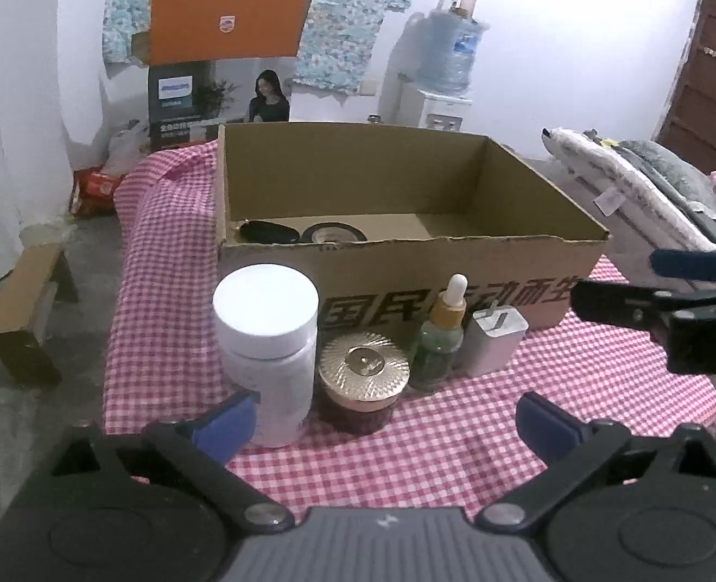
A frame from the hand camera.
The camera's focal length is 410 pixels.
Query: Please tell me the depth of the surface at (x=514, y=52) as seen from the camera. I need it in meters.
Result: 1.795
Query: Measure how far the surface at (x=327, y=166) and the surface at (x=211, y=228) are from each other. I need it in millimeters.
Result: 139
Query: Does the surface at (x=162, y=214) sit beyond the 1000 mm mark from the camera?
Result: No.
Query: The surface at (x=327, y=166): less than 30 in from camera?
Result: Yes.
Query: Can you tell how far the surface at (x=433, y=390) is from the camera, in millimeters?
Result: 287
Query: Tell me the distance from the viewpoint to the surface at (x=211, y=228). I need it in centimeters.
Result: 40.7
